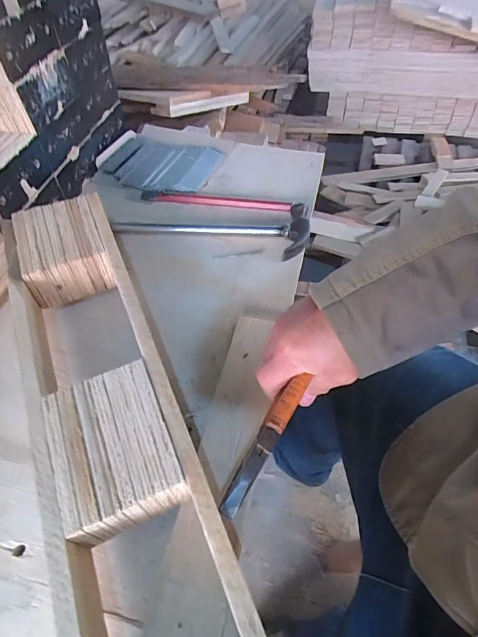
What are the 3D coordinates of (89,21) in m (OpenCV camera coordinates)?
(-0.220, -0.438, 0.573)

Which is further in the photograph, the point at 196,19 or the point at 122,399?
the point at 196,19

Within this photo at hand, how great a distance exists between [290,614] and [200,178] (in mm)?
889

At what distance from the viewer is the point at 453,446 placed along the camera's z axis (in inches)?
16.28

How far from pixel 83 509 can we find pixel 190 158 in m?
0.556

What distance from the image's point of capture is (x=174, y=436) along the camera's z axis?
319 millimetres

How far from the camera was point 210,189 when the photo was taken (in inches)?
24.81

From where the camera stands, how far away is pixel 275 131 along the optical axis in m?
1.377

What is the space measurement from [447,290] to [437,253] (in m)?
0.030

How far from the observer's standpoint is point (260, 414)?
14.90 inches

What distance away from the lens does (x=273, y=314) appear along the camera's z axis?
0.480 m

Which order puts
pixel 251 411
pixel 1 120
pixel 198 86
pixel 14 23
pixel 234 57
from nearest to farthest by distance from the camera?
1. pixel 251 411
2. pixel 14 23
3. pixel 1 120
4. pixel 198 86
5. pixel 234 57

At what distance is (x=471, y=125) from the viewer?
5.285 ft

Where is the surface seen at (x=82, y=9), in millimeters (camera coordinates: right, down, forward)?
(-223, -441, 555)

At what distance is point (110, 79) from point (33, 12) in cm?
19.2

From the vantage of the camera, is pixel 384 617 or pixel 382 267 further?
pixel 384 617

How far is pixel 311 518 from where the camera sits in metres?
0.920

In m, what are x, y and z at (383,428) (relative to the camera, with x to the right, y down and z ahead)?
(0.175, 0.133, 0.470)

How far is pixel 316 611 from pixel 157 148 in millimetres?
982

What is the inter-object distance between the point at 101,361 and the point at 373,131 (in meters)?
1.622

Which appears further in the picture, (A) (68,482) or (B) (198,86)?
(B) (198,86)

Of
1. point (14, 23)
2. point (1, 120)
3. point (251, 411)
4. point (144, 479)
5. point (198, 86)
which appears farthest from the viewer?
point (198, 86)

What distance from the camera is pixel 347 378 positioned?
0.344m
